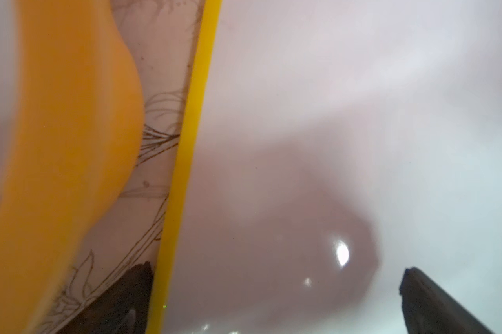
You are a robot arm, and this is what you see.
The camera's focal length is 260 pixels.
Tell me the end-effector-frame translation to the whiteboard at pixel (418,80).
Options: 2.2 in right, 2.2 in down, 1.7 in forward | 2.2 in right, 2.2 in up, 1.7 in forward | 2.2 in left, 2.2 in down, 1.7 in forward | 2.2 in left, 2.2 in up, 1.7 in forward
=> 2.2 in right, 2.2 in up, 1.7 in forward
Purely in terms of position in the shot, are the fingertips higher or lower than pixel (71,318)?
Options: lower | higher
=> higher
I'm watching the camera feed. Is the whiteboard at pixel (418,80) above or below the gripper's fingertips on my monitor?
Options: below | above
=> above
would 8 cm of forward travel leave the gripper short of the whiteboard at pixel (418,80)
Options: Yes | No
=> No
